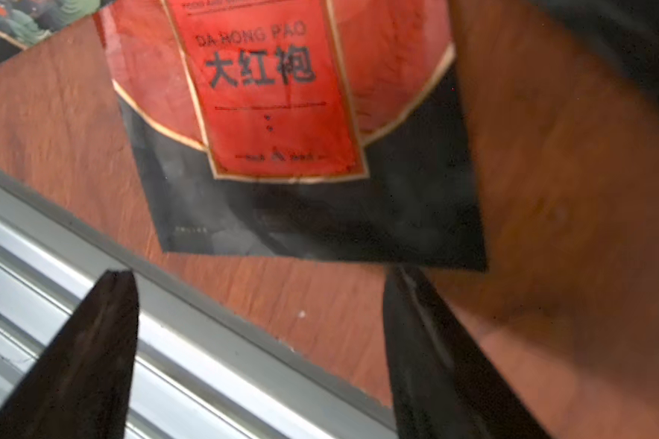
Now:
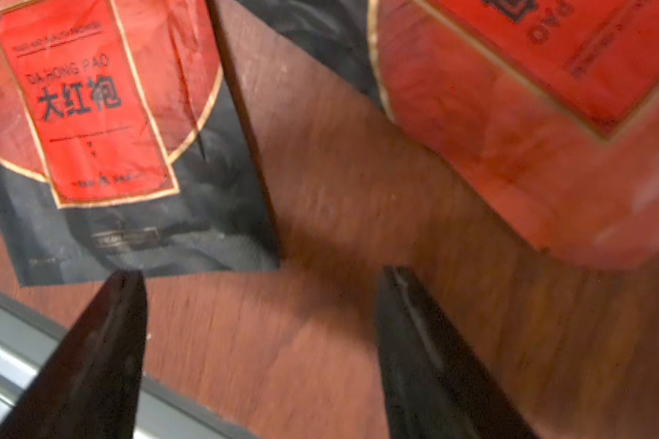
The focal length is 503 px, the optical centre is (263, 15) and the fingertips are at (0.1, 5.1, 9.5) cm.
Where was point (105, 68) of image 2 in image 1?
[299, 38]
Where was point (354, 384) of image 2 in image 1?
[549, 392]
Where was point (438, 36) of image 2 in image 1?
out of view
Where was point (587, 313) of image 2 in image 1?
out of view
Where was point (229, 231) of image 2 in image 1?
[424, 225]
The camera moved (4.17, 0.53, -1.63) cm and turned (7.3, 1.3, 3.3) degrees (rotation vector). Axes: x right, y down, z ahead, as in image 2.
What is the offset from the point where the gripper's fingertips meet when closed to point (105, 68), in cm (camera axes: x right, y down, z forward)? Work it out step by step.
Match in image 1: (299, 38)
Lens distortion: small
With the camera's turn undone = (299, 38) rotated by (-7.3, -1.3, -3.3) degrees = (291, 101)
Disparity in x = 291 - 105 = 186 px
Pixels from centre = 291 - 263 = 28 px
Depth = (focal length * move right - pixels from centre * move ahead) / disparity = (503 * 4.17 - 28 * (-1.63)) / 186 = (2097.51 - (-45.64)) / 186 = 2143.15 / 186 = 11.5 cm
Right of the camera = (x - centre x) * depth / focal length = (105 - 263) * 11.5 / 503 = -3.6 cm
Down from the camera = (y - centre y) * depth / focal length = (68 - 15) * 11.5 / 503 = 1.2 cm
Offset = (right, down, depth) - fingertips = (-3.6, 1.2, 11.5) - (0.1, 5.1, 9.5) = (-3.7, -3.9, 2.0) cm
Between the fingers? no
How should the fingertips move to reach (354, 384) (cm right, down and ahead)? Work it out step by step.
Match in image 1: (549, 392)
Lens distortion: small
With the camera's turn undone = (549, 392) rotated by (-7.3, -1.3, -3.3) degrees = (590, 477)
Disparity in x = 590 - 354 = 236 px
Pixels from centre = 590 - 263 = 327 px
Depth = (focal length * move right - pixels from centre * move ahead) / disparity = (503 * 4.17 - 327 * (-1.63)) / 236 = (2097.51 - (-533.01)) / 236 = 2630.52 / 236 = 11.1 cm
Right of the camera ≈ 2.0 cm
Down from the camera ≈ 7.6 cm
Offset = (right, down, depth) - fingertips = (2.0, 7.6, 11.1) - (0.1, 5.1, 9.5) = (1.9, 2.5, 1.6) cm
Between the fingers? no
